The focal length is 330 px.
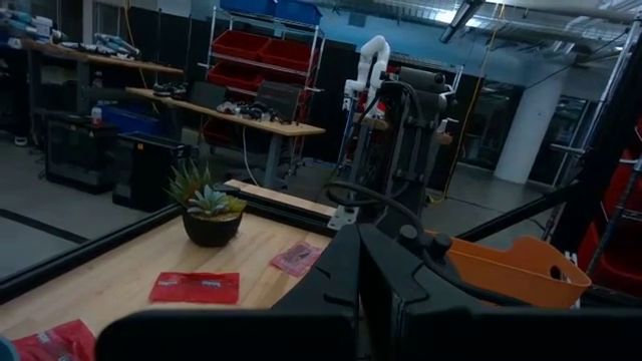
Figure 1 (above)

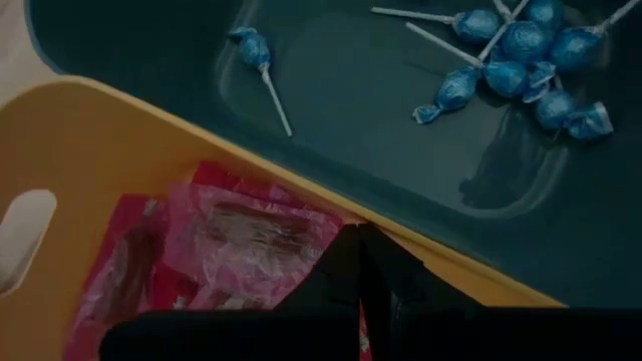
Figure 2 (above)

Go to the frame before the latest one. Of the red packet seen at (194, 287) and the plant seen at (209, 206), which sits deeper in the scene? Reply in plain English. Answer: Farther: the plant
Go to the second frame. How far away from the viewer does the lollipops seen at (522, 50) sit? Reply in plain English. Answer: 19 cm or so.
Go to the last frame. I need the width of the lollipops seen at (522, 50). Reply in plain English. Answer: I'd put it at 3 cm.
